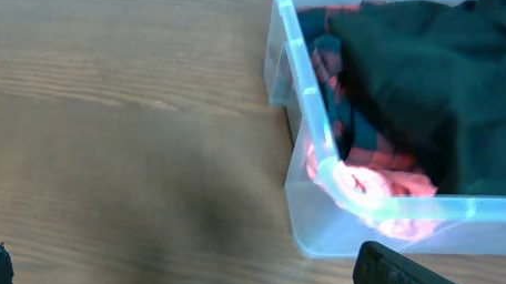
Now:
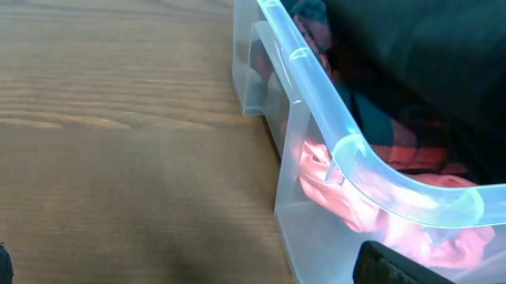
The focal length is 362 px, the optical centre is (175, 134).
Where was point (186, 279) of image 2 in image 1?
[215, 229]
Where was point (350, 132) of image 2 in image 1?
[330, 155]
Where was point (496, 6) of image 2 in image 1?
[450, 73]
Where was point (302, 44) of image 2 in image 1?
[311, 84]
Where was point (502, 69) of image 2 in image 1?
[442, 119]
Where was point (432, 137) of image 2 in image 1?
[404, 149]
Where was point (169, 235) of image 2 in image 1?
[204, 198]
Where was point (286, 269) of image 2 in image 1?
[288, 229]
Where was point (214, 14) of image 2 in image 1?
[254, 5]
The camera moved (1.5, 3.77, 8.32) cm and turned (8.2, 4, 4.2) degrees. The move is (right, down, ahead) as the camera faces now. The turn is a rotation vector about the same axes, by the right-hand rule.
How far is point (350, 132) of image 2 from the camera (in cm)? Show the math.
Same point in image 1: (330, 155)
Lens distortion: small
With the camera's turn undone = (330, 155) rotated by (-8.2, -4, -4.2) degrees = (306, 196)
Parallax in y = 196 − 132 = 64 px
Pixels from centre = 196 − 134 = 62 px
Depth = (focal length × move down − pixels from centre × move ahead) / parallax = (362 × 3.77 − 62 × 8.32) / 64 = (1364.74 − 515.84) / 64 = 848.9 / 64 = 13.3 cm
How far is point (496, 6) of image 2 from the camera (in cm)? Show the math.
Same point in image 1: (450, 73)
Lens distortion: small
With the camera's turn undone = (450, 73) rotated by (-8.2, -4, -4.2) degrees = (405, 109)
Parallax in y = 109 − 6 = 103 px
Pixels from centre = 109 − 134 = -25 px
Depth = (focal length × move down − pixels from centre × move ahead) / parallax = (362 × 3.77 − (-25) × 8.32) / 103 = (1364.74 − (-208)) / 103 = 1572.74 / 103 = 15.3 cm
